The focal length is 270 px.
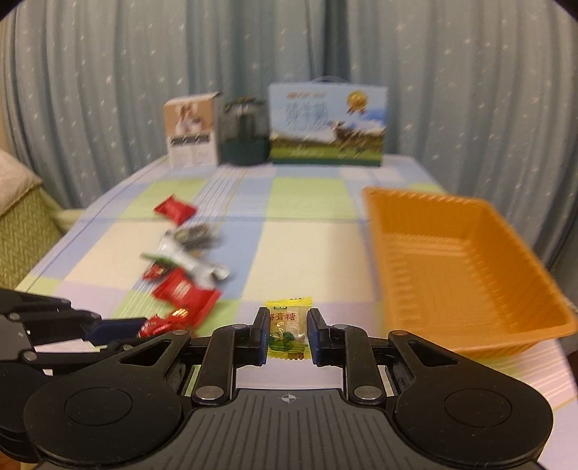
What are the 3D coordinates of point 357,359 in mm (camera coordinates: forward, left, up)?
(72, -20, -32)

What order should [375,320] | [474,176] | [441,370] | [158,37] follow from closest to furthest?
[441,370], [375,320], [158,37], [474,176]

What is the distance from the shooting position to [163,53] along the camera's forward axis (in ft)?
2.113

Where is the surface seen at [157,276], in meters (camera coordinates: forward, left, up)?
(0.304, 0.161, -0.032)

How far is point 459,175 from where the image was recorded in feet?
2.599

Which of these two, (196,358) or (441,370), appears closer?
(441,370)

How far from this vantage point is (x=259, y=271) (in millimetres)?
330

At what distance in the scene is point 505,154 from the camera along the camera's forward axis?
0.752 metres

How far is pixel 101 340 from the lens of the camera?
5.45 inches

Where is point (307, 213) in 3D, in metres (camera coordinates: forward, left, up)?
(0.443, -0.031, 0.061)

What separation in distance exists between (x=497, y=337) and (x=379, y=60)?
0.804m

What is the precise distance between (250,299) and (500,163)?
3.562ft

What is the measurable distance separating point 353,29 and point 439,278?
700 millimetres

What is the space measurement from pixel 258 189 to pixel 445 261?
14.31 inches

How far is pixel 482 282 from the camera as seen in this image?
293 millimetres

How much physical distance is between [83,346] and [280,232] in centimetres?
30.8

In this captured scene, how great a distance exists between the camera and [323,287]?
30.5 centimetres

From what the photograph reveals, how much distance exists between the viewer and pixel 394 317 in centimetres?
18.3

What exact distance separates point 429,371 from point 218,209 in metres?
0.445

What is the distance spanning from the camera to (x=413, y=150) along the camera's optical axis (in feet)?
2.532

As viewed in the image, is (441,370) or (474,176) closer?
(441,370)

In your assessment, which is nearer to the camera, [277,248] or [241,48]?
[277,248]

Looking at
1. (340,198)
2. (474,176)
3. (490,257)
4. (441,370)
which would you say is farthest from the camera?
(474,176)
